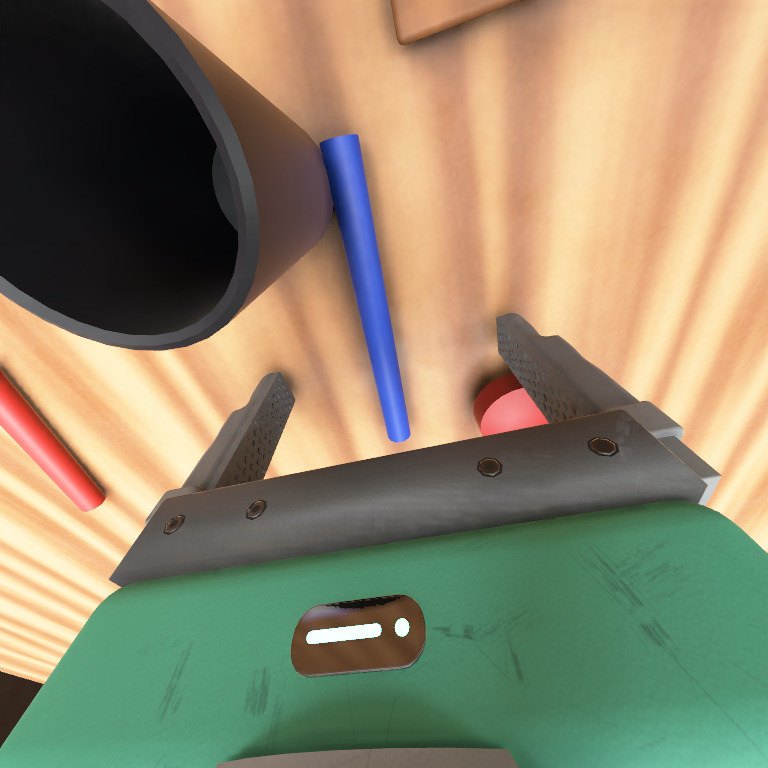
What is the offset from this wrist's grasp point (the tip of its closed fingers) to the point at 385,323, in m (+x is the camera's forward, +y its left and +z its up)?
(-0.019, 0.001, 0.016)

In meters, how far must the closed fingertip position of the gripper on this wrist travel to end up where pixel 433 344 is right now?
0.026

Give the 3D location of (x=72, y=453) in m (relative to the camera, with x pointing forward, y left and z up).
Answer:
(0.190, 0.201, -0.045)

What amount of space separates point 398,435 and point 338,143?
13.3 cm

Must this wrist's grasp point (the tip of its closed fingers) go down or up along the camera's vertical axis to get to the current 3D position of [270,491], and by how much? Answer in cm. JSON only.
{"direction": "down", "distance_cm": 3.6}

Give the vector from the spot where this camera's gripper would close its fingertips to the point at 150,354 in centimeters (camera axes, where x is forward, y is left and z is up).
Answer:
(0.1, 12.3, 0.4)

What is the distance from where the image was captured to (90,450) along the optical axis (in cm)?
18.9

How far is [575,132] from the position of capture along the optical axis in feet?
0.353

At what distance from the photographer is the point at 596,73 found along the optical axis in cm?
9.9

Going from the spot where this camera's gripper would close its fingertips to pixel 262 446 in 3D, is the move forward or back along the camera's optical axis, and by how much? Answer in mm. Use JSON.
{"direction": "back", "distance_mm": 28}

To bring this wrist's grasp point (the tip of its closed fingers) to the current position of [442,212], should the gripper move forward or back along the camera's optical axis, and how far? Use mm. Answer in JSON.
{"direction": "back", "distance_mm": 32}

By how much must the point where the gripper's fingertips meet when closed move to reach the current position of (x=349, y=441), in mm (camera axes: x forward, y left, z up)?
(38, 24, -49)

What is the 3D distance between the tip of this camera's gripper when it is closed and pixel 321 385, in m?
0.041

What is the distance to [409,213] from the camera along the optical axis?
0.121 metres

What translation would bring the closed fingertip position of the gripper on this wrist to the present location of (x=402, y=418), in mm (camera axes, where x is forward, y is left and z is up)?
(12, -9, -31)

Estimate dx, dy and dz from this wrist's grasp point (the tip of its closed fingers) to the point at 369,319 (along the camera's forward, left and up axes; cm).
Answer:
(-2.1, 0.8, 1.7)

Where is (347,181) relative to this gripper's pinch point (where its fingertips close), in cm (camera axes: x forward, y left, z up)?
(-5.0, 1.4, 5.9)

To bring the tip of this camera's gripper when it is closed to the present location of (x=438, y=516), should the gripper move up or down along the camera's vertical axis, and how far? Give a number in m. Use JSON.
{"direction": "down", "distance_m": 0.035}
